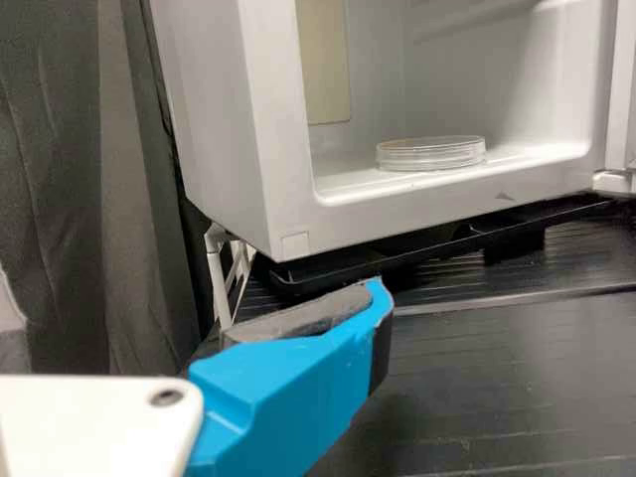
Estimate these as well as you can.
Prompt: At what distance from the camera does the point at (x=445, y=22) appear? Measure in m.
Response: roughly 0.507 m

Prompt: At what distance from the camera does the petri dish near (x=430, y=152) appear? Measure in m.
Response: roughly 0.353 m

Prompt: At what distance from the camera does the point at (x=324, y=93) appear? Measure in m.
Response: roughly 0.557 m

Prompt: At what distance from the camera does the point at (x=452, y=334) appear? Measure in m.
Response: roughly 0.241 m

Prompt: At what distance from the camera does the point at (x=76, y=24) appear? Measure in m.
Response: roughly 0.755 m

